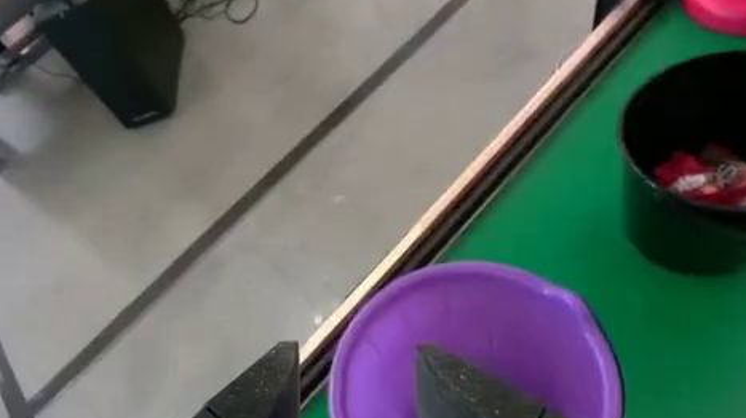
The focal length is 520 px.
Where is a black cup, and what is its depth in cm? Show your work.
Location: (734, 99)
Edge pixels: (718, 53), (718, 273)
Span in the image = 273 - 53 = 220 px
Actual span ≈ 16.7 cm
Distance = focal length · actual span / span in the image = 520 · 16.7 / 220 = 39.5 cm
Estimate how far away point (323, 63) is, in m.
2.13
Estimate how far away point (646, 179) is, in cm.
35.5
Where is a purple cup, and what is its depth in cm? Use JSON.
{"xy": [478, 308], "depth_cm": 37.0}
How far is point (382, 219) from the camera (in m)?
1.61
